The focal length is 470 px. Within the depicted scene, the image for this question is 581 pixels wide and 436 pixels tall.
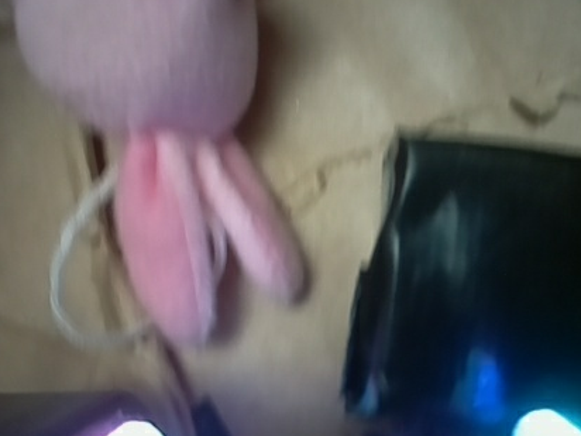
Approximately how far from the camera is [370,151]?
0.090 m

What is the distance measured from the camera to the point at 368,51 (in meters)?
0.093

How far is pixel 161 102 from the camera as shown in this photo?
69 mm

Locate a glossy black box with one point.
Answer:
(535, 274)

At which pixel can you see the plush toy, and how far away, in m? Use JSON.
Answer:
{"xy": [154, 41], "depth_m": 0.065}

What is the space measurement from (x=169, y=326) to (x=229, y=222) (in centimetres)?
1.9

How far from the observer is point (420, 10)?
92mm

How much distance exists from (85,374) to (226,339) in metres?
0.028

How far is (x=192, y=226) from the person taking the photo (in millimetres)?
72

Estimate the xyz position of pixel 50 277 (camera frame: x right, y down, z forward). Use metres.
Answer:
(-0.046, 0.011, 0.089)

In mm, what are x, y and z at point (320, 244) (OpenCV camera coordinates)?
(6, 5, 88)

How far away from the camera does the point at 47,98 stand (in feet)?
0.312

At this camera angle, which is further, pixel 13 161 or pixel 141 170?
pixel 13 161

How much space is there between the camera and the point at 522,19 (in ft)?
0.294

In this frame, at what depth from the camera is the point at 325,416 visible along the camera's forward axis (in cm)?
8.2

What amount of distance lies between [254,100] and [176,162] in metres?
0.027

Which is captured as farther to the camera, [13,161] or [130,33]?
[13,161]
